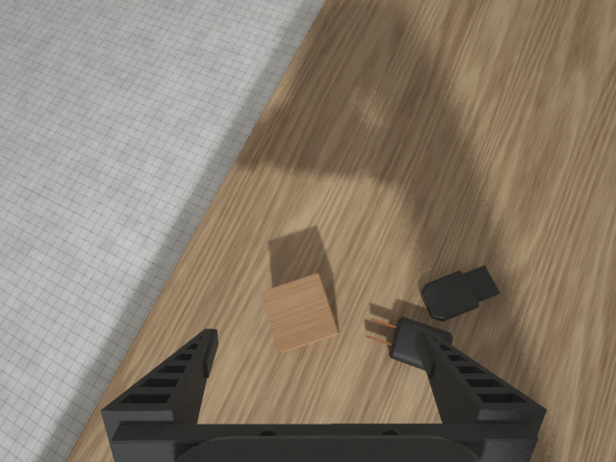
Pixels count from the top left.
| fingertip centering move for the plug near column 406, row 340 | 6.7 centimetres to the right, then 6.7 centimetres down |
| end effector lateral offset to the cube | 0.8 centimetres to the left |
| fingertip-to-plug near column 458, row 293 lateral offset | 10.8 centimetres to the right |
